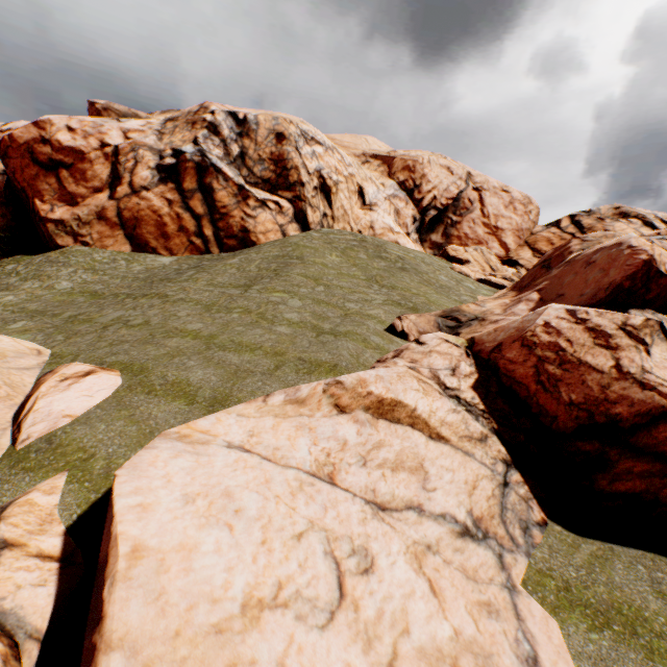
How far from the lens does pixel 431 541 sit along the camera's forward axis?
6324 mm

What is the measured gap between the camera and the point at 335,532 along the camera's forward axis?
5.68 meters

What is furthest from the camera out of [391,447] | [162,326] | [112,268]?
[112,268]

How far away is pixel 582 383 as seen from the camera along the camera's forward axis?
8266 millimetres

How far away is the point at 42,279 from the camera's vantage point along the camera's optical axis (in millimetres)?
22953

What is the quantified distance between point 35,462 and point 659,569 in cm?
1260

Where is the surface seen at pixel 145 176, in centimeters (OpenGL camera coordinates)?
(-1591, 1326, -2820)

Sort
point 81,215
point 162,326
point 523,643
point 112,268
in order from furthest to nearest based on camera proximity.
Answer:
1. point 81,215
2. point 112,268
3. point 162,326
4. point 523,643

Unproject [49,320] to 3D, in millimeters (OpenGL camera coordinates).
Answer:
(-14024, 643, -16469)

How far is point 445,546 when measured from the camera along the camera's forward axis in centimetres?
634

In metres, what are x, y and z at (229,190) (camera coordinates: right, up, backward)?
(-9.12, 12.61, -29.34)

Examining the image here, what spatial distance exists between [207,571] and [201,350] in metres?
8.52

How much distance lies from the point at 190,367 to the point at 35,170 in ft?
101

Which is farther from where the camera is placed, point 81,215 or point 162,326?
point 81,215

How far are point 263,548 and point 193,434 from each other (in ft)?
9.17

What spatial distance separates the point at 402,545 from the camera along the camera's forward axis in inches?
236

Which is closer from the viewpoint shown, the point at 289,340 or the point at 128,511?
the point at 128,511

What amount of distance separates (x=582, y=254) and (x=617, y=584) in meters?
11.2

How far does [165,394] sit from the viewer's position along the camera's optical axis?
935cm

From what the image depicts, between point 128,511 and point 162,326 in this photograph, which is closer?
point 128,511

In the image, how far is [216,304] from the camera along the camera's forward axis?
1688 cm

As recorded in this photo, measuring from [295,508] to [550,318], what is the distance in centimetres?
846

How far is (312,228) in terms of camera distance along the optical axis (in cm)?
3350
